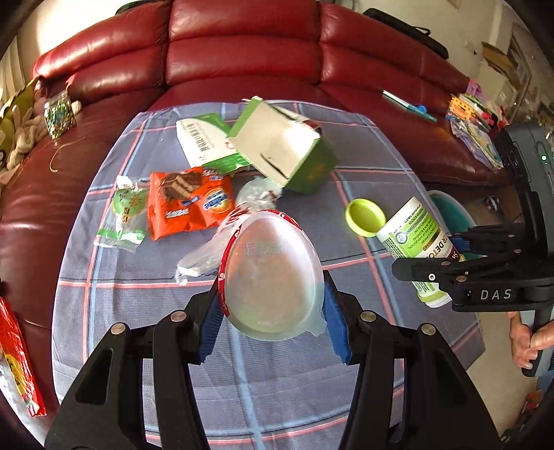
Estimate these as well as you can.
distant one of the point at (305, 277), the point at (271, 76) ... point at (271, 76)
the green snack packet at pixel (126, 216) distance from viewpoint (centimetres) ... 19.8
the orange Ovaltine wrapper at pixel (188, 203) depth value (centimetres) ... 22.3
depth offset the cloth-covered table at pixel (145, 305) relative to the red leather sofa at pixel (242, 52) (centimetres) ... -51.7
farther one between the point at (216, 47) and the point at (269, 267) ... point at (216, 47)
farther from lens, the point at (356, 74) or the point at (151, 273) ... point at (356, 74)
